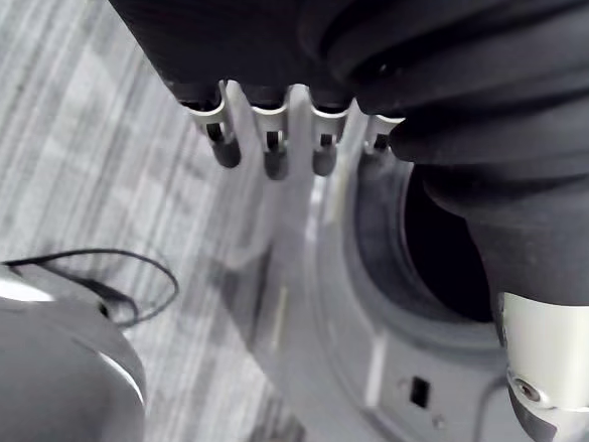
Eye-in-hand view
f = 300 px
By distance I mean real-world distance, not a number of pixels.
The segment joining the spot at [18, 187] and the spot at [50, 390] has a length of 0.51 m.
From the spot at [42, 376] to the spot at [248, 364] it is 0.49 m.
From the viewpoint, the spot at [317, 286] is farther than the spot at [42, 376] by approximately 0.24 m.
